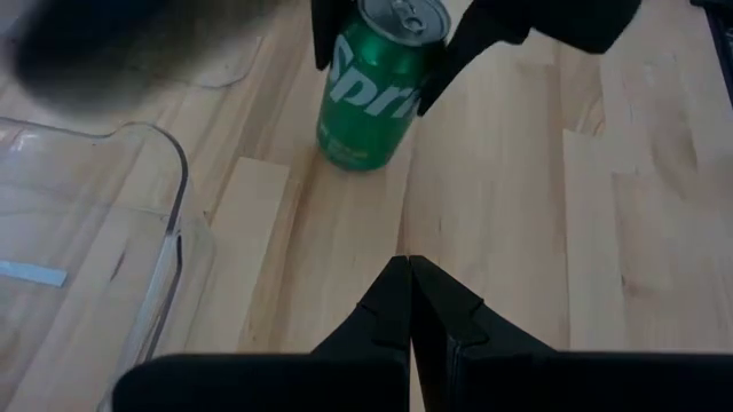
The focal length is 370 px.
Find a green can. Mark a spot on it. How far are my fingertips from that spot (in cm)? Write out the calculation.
Where the fingertips would meet: pixel (403, 274), depth ≈ 11.0 cm
Green can: pixel (391, 40), depth ≈ 19.3 cm
Forward = object depth - fingertip depth = 19.3 - 11.0 = 8.3 cm
Right of the fingertips ≈ 0.1 cm
Down from the fingertips ≈ -10.7 cm
Distance = √(forward² + right² + down²) = √(8.3² + 0.1² + (-10.7)²) = 13.5 cm
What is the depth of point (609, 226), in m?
0.316
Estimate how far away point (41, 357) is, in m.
0.221
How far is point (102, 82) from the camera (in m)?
0.299
